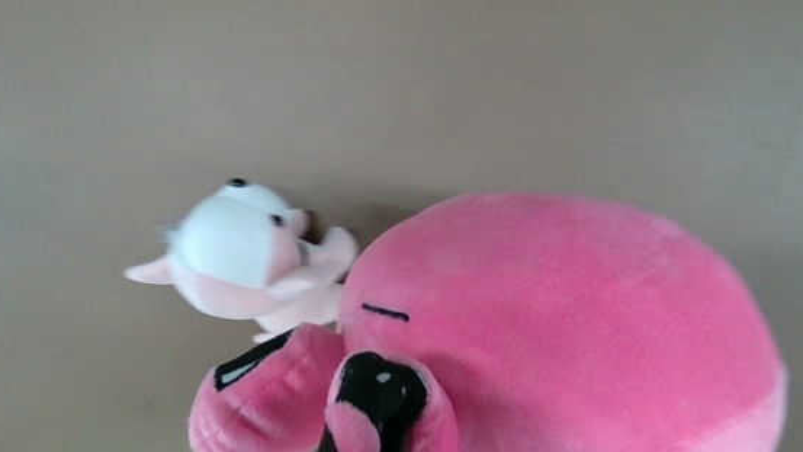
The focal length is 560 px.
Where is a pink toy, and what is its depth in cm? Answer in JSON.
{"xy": [594, 358], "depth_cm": 17.7}
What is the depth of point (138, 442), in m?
0.695
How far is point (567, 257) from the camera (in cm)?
19.3
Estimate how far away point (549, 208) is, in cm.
20.9
